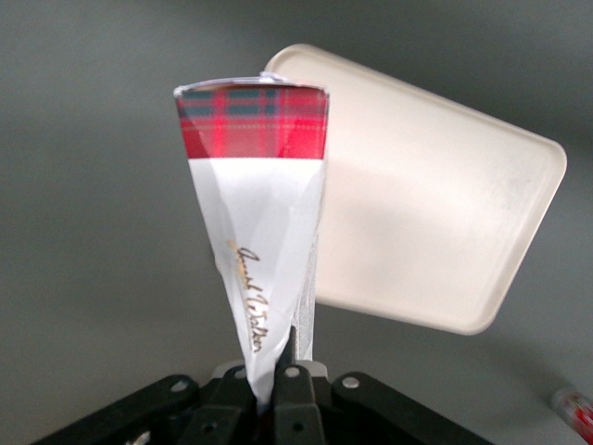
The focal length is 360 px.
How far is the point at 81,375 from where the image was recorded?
444mm

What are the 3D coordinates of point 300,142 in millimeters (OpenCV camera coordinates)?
(0, -22, 92)

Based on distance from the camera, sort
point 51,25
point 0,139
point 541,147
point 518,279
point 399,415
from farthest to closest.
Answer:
1. point 518,279
2. point 541,147
3. point 0,139
4. point 51,25
5. point 399,415

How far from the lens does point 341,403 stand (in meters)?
0.105

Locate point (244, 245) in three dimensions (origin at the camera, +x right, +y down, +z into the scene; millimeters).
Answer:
(-15, 5, 98)

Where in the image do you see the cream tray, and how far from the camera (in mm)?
(436, 205), 436 mm

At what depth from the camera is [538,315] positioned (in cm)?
50.1

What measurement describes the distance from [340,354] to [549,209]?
0.329 meters

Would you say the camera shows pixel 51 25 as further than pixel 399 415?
Yes

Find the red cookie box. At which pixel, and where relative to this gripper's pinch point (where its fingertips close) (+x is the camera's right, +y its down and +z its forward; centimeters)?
(255, 205), offset (0.1, -5.8, -6.8)

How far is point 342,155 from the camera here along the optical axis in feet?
1.327

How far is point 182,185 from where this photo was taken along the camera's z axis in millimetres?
395

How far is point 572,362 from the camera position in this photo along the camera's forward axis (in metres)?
0.533

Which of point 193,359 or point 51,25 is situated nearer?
point 51,25

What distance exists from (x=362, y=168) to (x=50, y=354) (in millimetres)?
435

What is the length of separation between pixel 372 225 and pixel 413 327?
0.523 ft

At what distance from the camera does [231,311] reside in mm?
445

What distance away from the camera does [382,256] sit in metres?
0.445

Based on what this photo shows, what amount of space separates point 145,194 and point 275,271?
337mm
